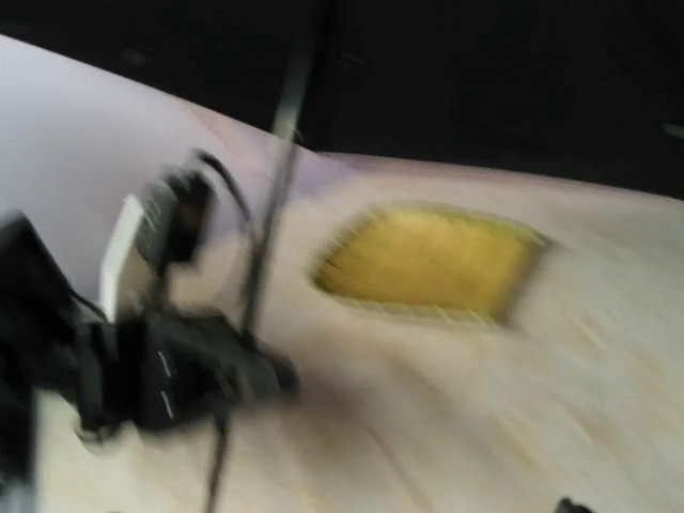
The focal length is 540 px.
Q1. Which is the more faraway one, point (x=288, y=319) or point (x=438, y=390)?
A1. point (x=288, y=319)

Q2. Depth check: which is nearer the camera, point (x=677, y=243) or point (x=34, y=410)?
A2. point (x=677, y=243)

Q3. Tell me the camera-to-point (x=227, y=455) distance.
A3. around 43.7cm

